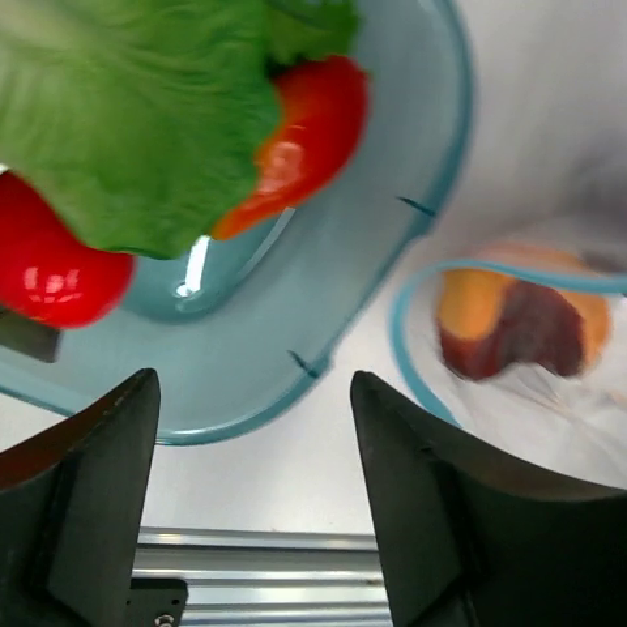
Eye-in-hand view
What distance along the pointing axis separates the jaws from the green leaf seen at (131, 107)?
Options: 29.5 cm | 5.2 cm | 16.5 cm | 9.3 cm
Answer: 9.3 cm
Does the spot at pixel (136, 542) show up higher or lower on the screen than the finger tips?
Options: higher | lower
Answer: lower
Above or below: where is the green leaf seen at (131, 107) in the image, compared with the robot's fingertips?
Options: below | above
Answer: above
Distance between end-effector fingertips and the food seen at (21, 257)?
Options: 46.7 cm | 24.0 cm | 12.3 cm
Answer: 12.3 cm
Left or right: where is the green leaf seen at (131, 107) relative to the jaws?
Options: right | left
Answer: left
